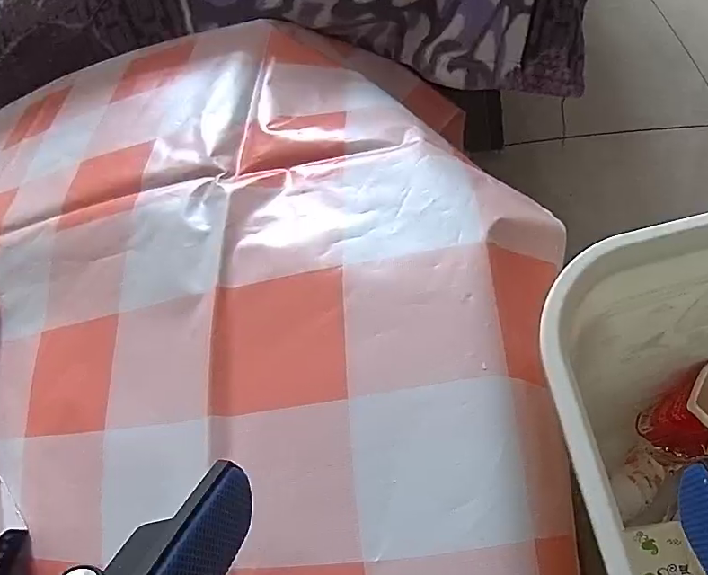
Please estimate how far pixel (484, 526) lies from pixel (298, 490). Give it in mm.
63 mm.
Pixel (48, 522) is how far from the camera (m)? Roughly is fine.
0.20 m.
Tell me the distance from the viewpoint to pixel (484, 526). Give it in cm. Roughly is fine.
16 cm.
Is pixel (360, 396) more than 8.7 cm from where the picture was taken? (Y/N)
Y.
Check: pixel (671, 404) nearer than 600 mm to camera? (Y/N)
Y.
